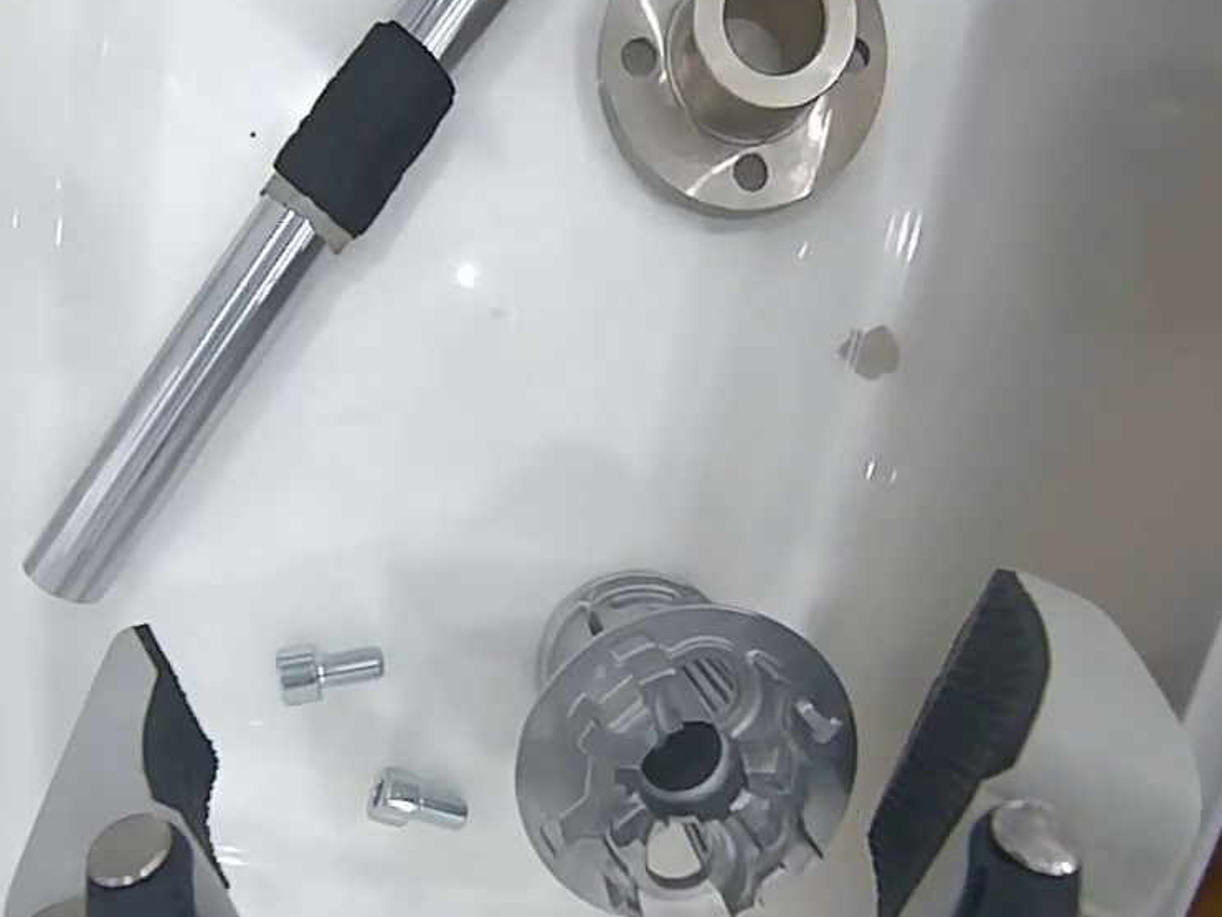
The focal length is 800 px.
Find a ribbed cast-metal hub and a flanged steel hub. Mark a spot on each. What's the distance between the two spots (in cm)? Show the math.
Ribbed cast-metal hub: at (621, 747), depth ≈ 11.3 cm
Flanged steel hub: at (700, 86), depth ≈ 14.6 cm
Gap across the image ≈ 11.3 cm
Depth gap = 14.6 − 11.3 = 3.3 cm
Total distance = √(gap across the image² + depth gap²) = √(11.3² + 3.3²) = 11.8 cm
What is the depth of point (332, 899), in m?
0.191
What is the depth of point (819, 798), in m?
0.116
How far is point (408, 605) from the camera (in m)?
0.182
